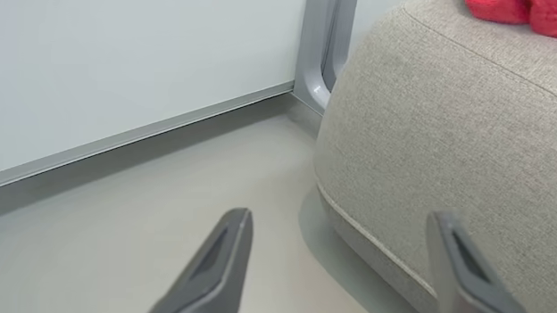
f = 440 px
**Question:** Estimate how far from the lens point [156, 126] is. [cm] A rough figure will do. Reply in plain English.
**Answer:** The camera is 63 cm from point [156, 126].

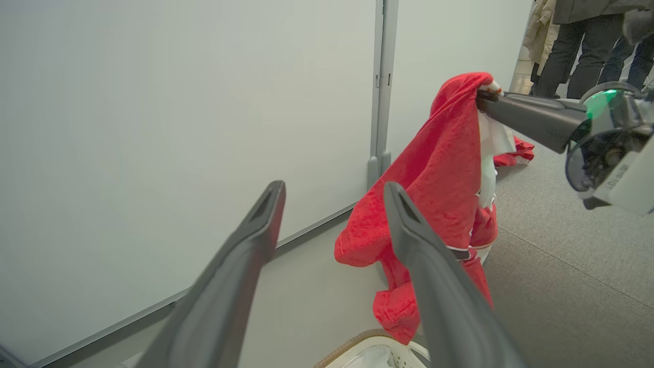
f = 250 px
**Question:** Estimate how far from the lens point [200, 177] is. [cm] A rough figure will do. Reply in plain English.
**Answer:** The camera is 54 cm from point [200, 177].

